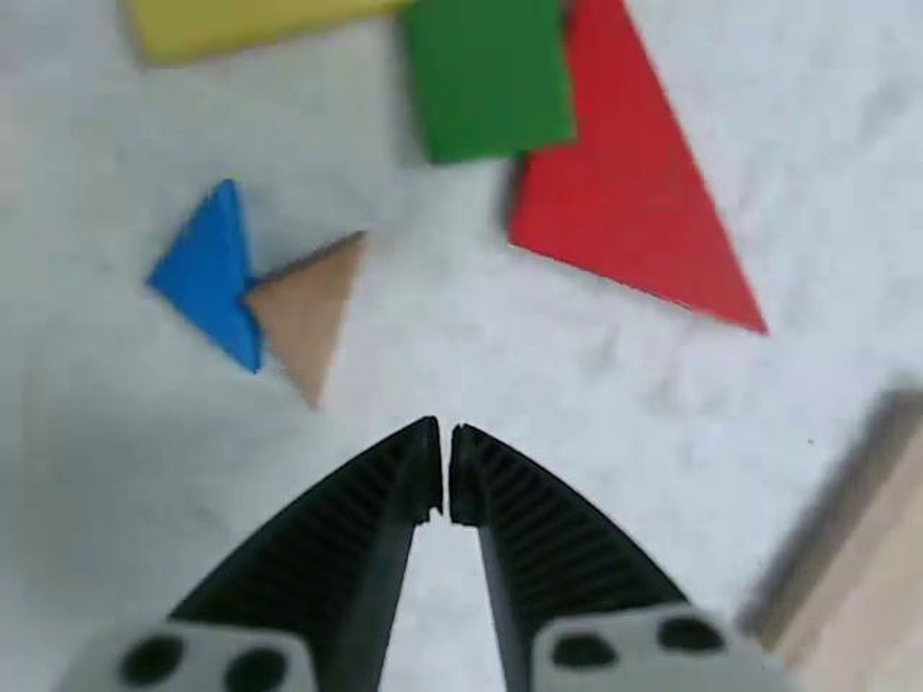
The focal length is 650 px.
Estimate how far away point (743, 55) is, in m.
0.174
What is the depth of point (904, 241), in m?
0.181
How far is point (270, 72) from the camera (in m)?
0.174
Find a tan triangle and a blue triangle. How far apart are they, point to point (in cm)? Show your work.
Tan triangle: at (306, 309), depth ≈ 17.6 cm
Blue triangle: at (214, 281), depth ≈ 17.2 cm
Gap in the image plane ≈ 2.4 cm
Depth gap = 17.6 - 17.2 = 0.4 cm
Total distance = √(gap in the image plane² + depth gap²) = √(2.4² + 0.4²) = 2.4 cm
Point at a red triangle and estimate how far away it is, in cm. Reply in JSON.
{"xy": [620, 189], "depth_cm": 17.2}
